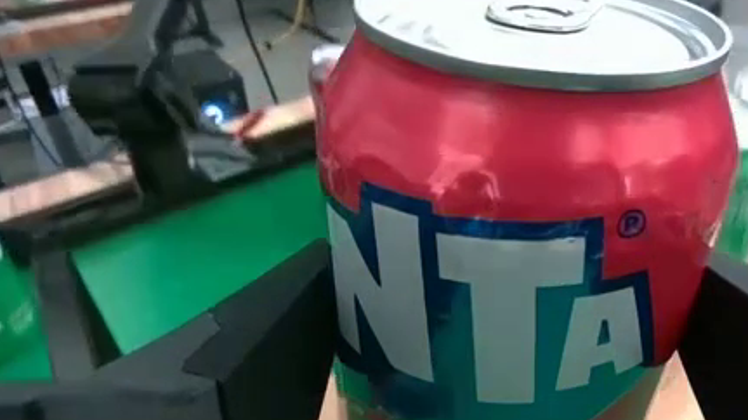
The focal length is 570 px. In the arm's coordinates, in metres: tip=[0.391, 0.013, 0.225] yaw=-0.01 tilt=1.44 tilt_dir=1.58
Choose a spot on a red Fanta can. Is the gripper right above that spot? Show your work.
Red Fanta can: at (528, 226)
Where the gripper would land: (514, 269)
Error right in the picture ≈ 0.000 m
Error up in the picture ≈ -0.032 m, after correcting for the viewing angle (in raw pixels, the point is above the landing spot)
Picture right, in the arm's axes = (cos(yaw), sin(yaw)) = (cos(-0.01), sin(-0.01)) = (1.000, -0.010)
Picture up, in the arm's axes = (-sin(yaw), cos(yaw)) = (0.010, 1.000)
Move = error right × picture right + error up × picture up = 0.000 × (1.000, -0.010) + (-0.032) × (0.010, 1.000) = (0.000, -0.032) m
Goal = tip + move = (0.391, 0.013) + (0.000, -0.032) = (0.391, -0.019) m
Length of the move = √(0.000² + (-0.032)²) = 0.032 m
Lined up (within 0.02 m)? 0.032 ≥ 0.02, so no
